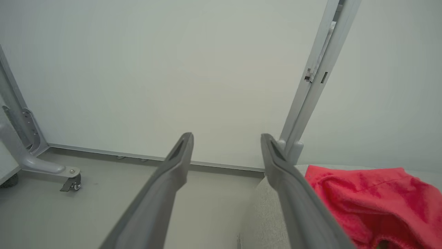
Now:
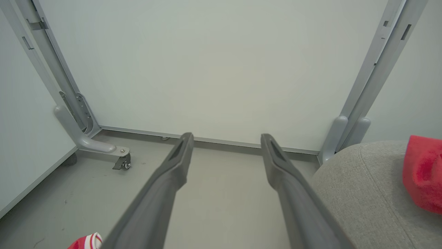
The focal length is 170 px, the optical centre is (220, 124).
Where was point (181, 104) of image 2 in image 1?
[139, 125]
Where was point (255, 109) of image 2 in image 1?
[209, 131]
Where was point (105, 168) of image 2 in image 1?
[51, 190]
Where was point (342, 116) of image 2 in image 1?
[281, 139]
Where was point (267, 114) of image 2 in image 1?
[220, 136]
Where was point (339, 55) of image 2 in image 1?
[276, 91]
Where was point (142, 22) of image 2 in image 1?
[101, 47]
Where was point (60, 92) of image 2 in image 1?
[3, 106]
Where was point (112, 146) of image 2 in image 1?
[61, 167]
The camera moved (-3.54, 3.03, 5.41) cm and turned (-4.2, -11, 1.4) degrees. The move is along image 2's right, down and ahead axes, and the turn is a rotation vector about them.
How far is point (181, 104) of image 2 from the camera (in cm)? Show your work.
In image 1: (139, 125)
Lens distortion: small
With the camera's turn undone = (139, 125) rotated by (4.2, 11, -1.4) degrees = (176, 114)
Shift in y = 114 - 104 = 10 px
Pixels from centre = 114 - 124 = -10 px
Depth = (focal length × move down - pixels from centre × move ahead) / shift = (170 × 3.03 - (-10) × 5.41) / 10 = (515.1 - (-54.1)) / 10 = 569.2 / 10 = 56.9 cm
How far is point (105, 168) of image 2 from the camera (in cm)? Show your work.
In image 1: (51, 190)
Lens distortion: too large to triangulate
Estimated depth ≈ 61.4 cm
